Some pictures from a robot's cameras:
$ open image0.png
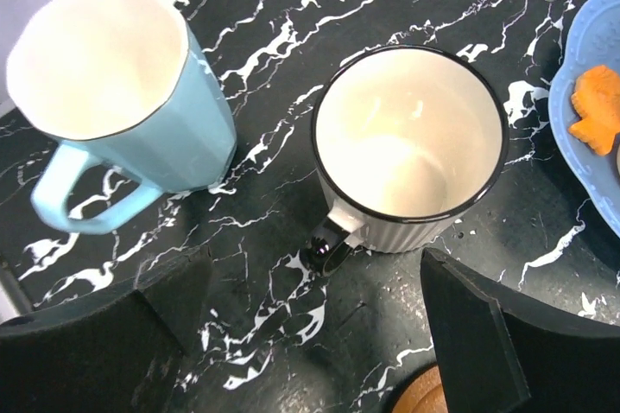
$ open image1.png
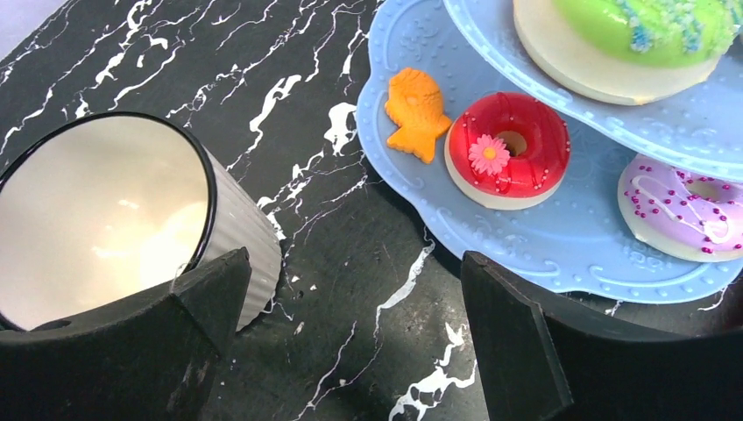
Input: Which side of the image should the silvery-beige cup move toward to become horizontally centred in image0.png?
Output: Left.
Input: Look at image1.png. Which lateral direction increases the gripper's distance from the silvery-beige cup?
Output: Right.
